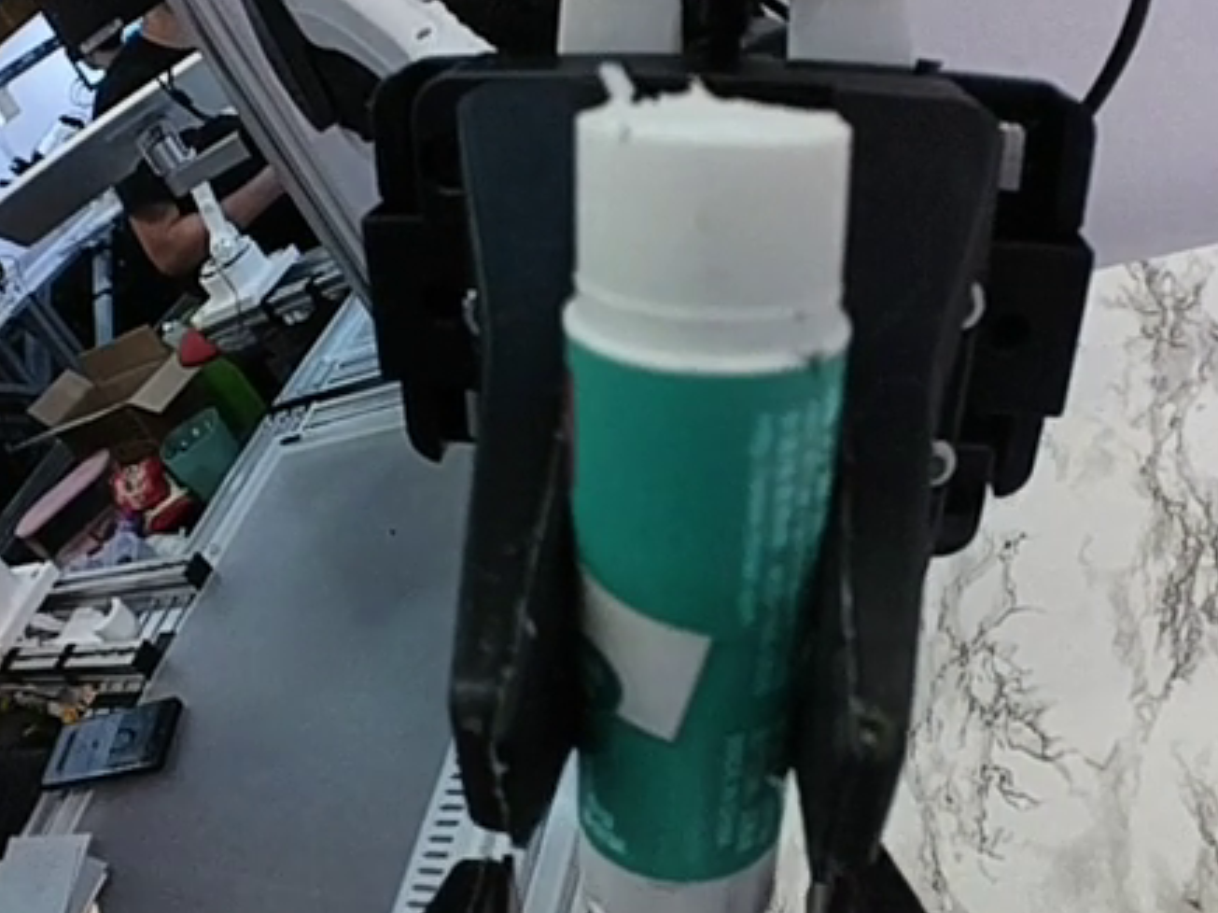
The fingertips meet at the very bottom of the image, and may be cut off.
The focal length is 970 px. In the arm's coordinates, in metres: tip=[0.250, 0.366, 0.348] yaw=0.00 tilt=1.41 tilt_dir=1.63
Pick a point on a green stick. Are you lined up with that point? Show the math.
Green stick: pixel (695, 558)
Where the gripper would land, going straight down: below the image
Offset right in the image ≈ 0.023 m
Offset up in the image ≈ 0.000 m
Image right, in the arm's axes = (cos(yaw), sin(yaw)) = (cos(0.00), sin(0.00)) = (1.000, 0.000)
Image up, in the arm's axes = (-sin(yaw), cos(yaw)) = (0.000, 1.000)
Move = offset right × image right + offset up × image up = 0.023 × (1.000, 0.000) + 0.000 × (0.000, 1.000) = (0.023, 0.000) m
Goal = tip + move = (0.250, 0.366) + (0.023, 0.000) = (0.273, 0.366) m
Distance to move = √(0.023² + 0.000²) = 0.023 m
Lined up (within 0.02 m)? 0.023 ≥ 0.02, so no
